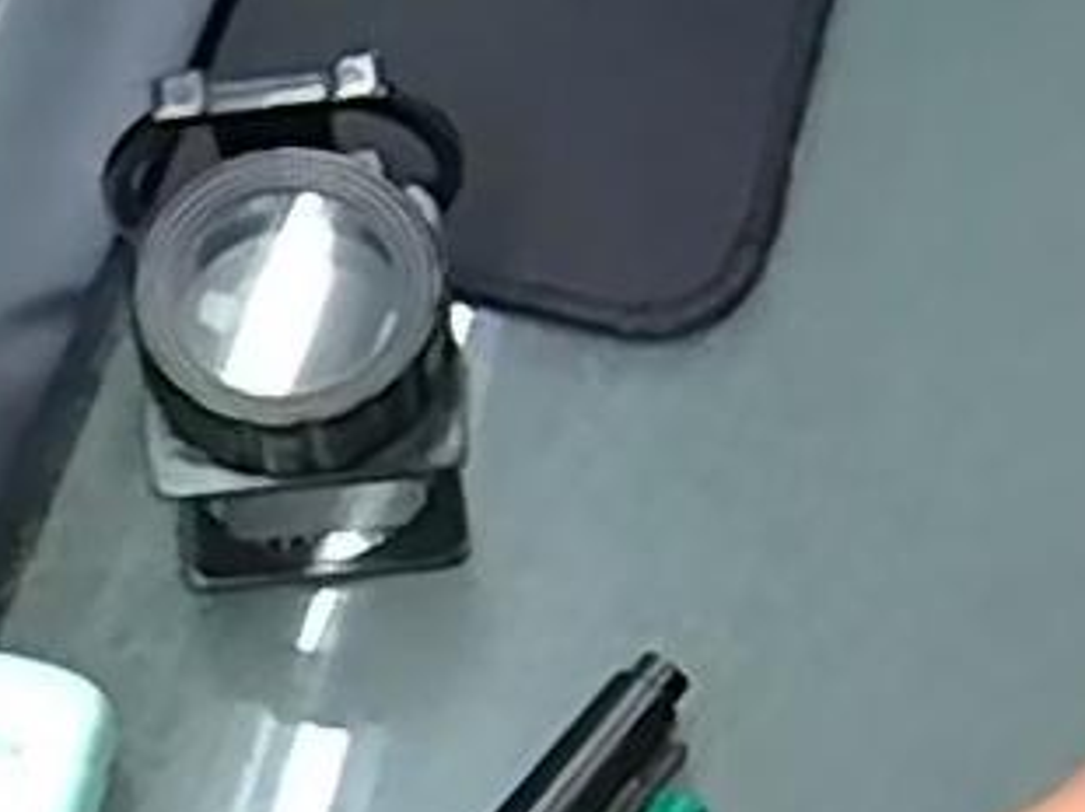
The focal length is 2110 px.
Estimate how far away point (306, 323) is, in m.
0.256
